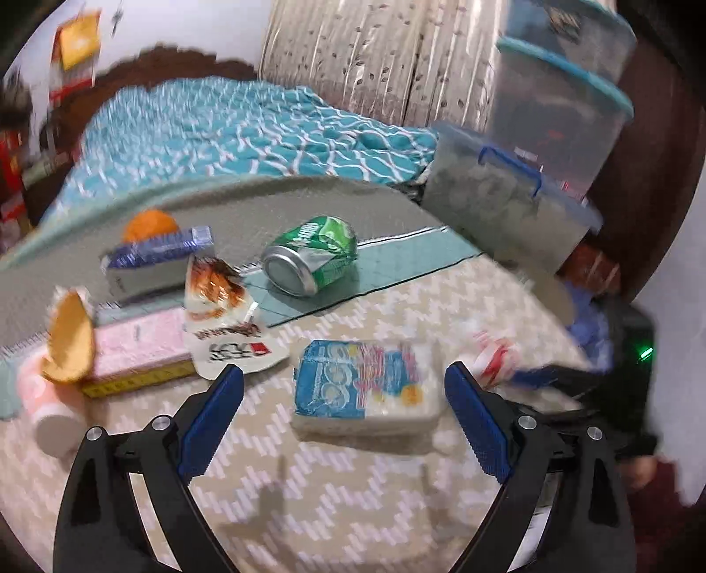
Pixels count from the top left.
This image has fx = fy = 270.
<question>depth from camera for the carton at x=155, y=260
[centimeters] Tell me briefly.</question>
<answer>Somewhere near 21.1cm.</answer>
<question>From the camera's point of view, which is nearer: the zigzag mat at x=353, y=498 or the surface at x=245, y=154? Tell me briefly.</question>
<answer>That would be the zigzag mat at x=353, y=498.</answer>
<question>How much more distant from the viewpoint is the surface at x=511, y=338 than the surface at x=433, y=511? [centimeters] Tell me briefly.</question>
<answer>Looks like 14.2cm.</answer>
